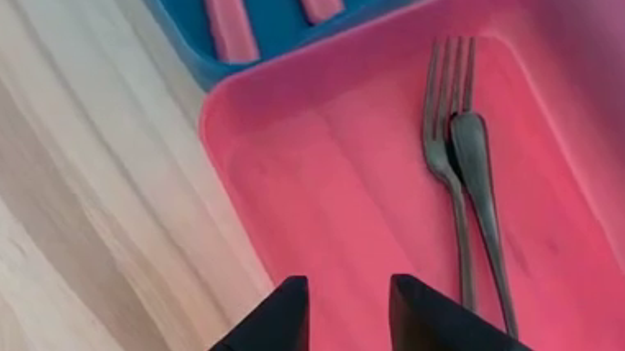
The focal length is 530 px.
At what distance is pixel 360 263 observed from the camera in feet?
0.830

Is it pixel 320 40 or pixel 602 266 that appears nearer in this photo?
pixel 320 40

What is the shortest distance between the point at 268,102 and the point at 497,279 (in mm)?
139

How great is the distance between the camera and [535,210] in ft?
0.895

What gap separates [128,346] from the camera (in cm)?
22.3

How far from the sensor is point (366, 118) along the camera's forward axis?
0.266 m

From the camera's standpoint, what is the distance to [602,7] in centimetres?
24.2

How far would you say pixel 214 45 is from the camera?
250mm

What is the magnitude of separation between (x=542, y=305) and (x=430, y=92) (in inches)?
4.74

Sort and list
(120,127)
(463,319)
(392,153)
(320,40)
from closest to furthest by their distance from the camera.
(463,319) → (320,40) → (120,127) → (392,153)

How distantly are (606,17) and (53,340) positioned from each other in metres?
0.279

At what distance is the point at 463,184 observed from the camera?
0.267 metres

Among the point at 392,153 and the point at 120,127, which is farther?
the point at 392,153

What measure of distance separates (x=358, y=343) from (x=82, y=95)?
16.9 cm

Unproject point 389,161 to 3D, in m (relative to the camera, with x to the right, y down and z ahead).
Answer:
(0.038, -0.007, 0.265)

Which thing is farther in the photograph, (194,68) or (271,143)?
(271,143)

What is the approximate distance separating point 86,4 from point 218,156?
9.3 centimetres

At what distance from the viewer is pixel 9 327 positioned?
8.47 inches

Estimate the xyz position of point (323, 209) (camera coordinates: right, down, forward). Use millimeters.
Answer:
(5, 16, 254)

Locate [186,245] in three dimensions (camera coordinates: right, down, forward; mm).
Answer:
(-56, 31, 235)

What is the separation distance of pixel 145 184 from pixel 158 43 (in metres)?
0.066

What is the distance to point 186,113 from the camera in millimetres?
245

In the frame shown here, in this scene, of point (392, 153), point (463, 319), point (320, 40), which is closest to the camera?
point (463, 319)
